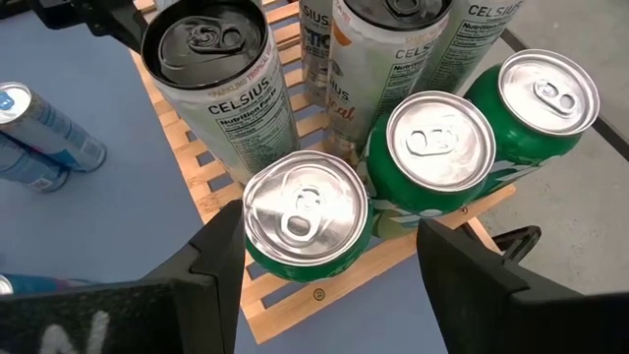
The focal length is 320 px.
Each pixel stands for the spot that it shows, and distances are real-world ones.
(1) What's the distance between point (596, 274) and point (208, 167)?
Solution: Approx. 146.9 cm.
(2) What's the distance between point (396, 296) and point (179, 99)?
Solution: Approx. 35.6 cm.
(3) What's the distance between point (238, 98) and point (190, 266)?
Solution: Approx. 7.5 cm.
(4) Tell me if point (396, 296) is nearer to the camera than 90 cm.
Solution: Yep.
